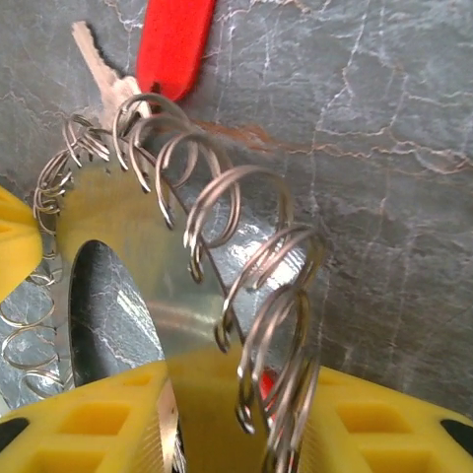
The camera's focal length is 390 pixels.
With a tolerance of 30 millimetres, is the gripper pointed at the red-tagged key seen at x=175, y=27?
no

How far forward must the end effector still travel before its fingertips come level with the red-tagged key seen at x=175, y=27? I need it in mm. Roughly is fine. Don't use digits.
forty-nine millimetres

